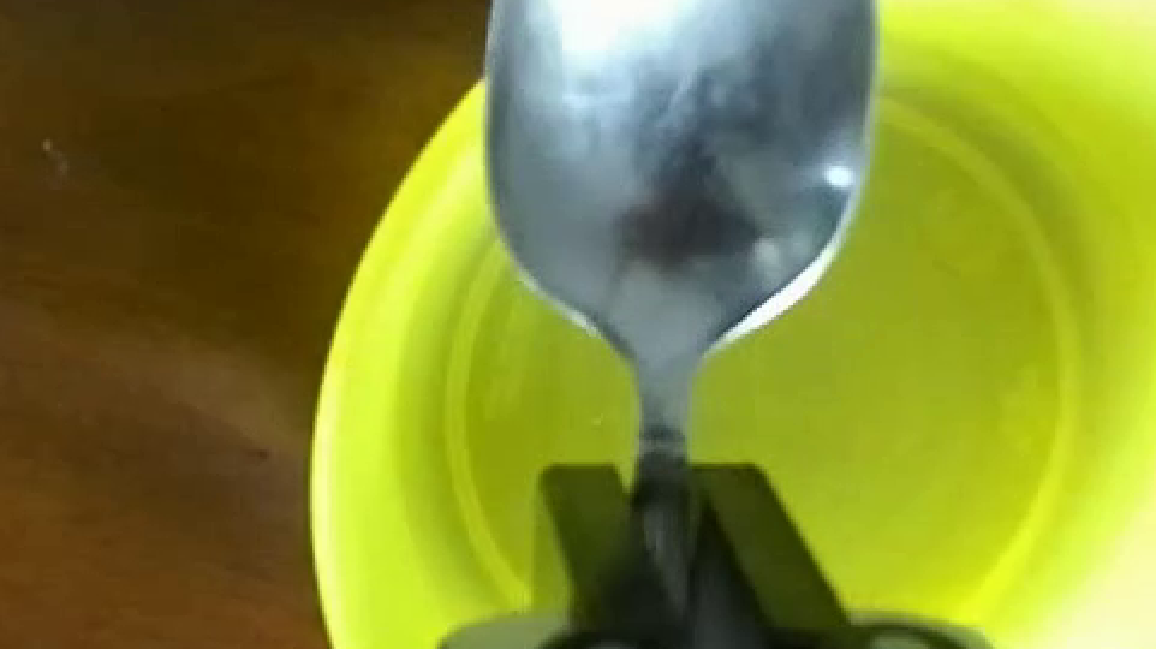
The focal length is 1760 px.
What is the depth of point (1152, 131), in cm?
19.8
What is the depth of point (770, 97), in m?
0.156
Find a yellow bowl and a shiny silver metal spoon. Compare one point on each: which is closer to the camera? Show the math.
Yellow bowl: at (1094, 409), depth ≈ 22.1 cm
Shiny silver metal spoon: at (678, 56), depth ≈ 15.5 cm
Comparison: 15.5 < 22.1
Answer: shiny silver metal spoon
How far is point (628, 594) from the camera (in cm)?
14.0
